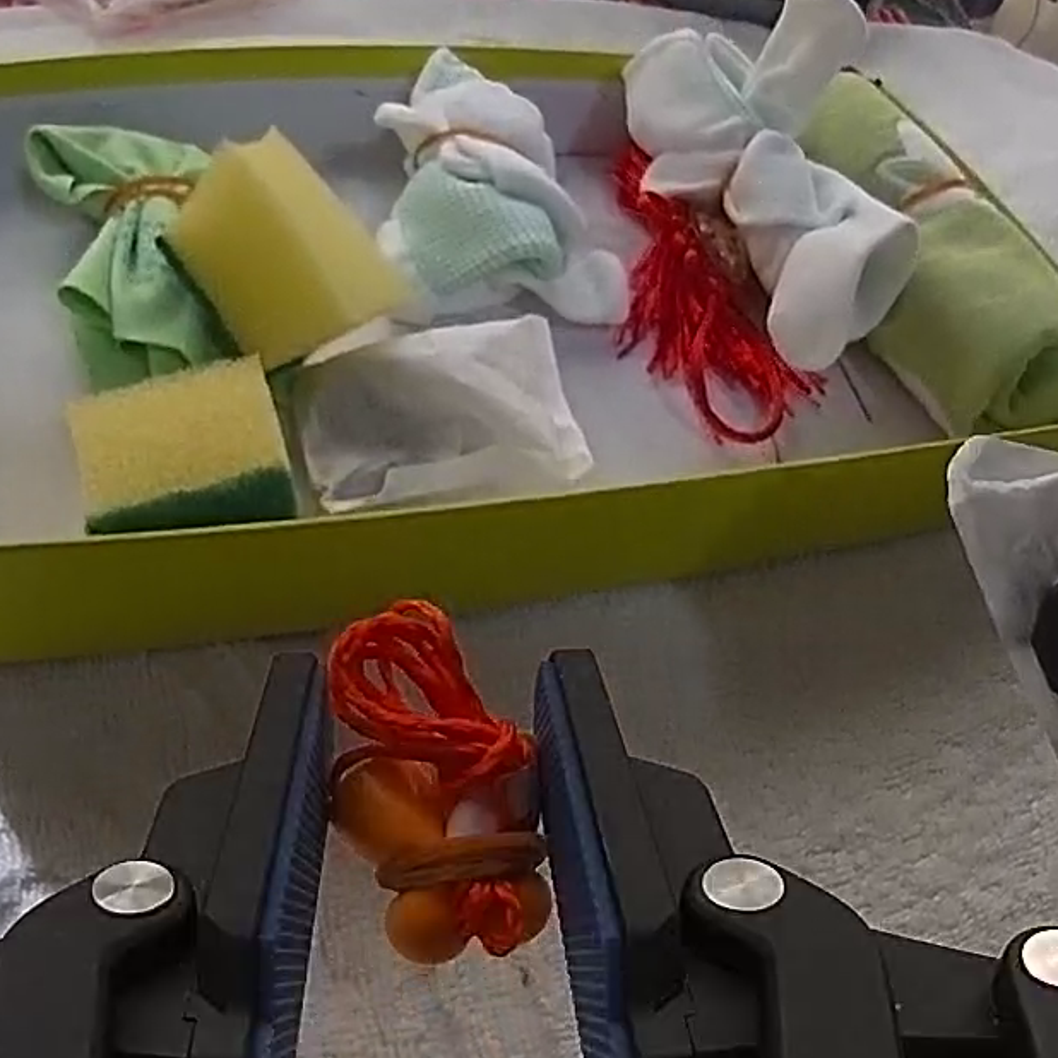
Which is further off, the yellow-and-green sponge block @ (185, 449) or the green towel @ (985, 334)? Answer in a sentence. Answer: Of the yellow-and-green sponge block @ (185, 449) and the green towel @ (985, 334), the one sitting further away is the green towel.
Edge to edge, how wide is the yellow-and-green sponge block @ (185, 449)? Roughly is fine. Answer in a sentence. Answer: The physical width of the yellow-and-green sponge block @ (185, 449) comes out to 3 cm.
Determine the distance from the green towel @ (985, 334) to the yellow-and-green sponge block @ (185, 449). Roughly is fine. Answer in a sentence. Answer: Measured point to point, the green towel @ (985, 334) and the yellow-and-green sponge block @ (185, 449) are 17 cm apart.
